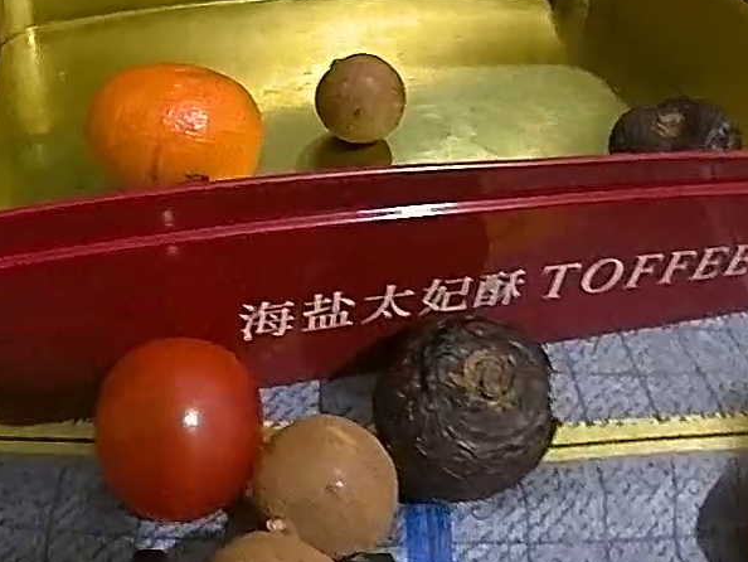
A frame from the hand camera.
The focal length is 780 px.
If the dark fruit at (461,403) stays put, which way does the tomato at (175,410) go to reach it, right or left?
Right
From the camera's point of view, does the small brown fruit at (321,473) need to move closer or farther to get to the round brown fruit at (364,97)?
Farther
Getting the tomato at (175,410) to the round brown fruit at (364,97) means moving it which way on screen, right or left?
Right
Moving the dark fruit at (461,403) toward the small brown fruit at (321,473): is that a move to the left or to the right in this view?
Left
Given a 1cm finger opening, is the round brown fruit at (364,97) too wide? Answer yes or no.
Yes
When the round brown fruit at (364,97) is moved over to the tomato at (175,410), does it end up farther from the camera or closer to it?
Closer
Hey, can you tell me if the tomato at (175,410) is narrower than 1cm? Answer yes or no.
No
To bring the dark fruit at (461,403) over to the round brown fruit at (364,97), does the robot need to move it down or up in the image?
Up
